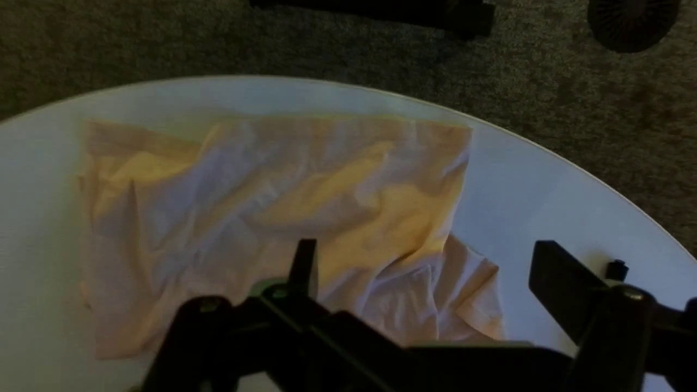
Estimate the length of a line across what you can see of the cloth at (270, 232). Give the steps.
True span ≈ 38.6 cm
Edges: (83, 241), (451, 224)
Apparent span = √((451 − 83)² + (241 − 224)²) = 368 px
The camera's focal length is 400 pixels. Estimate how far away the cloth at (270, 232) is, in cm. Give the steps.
Depth = focal length × true span ÷ apparent span = 400 × 38.6 ÷ 368 = 42.0 cm
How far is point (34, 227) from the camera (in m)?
0.437
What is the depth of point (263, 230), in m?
0.418
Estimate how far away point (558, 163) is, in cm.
38.8
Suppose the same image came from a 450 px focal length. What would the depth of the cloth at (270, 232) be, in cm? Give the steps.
Depth = focal length × true span ÷ apparent span = 450 × 38.6 ÷ 368 = 47.2 cm
